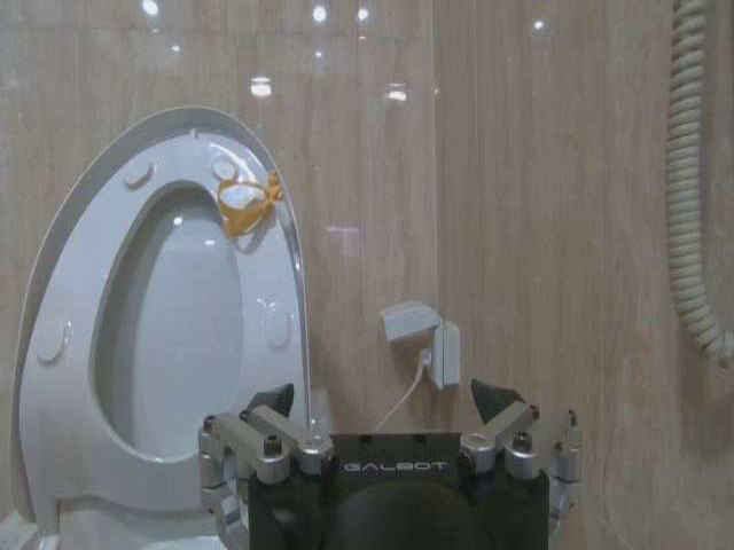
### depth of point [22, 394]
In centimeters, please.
Maybe 47.2cm.

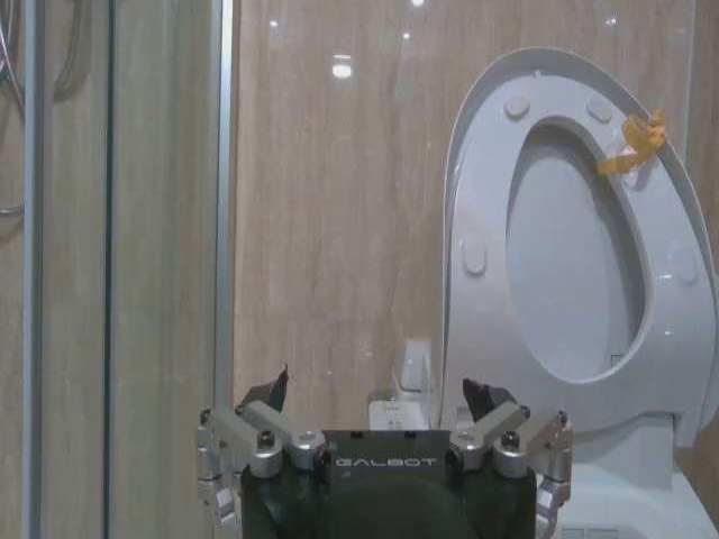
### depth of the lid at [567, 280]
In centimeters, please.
Maybe 57.1cm.

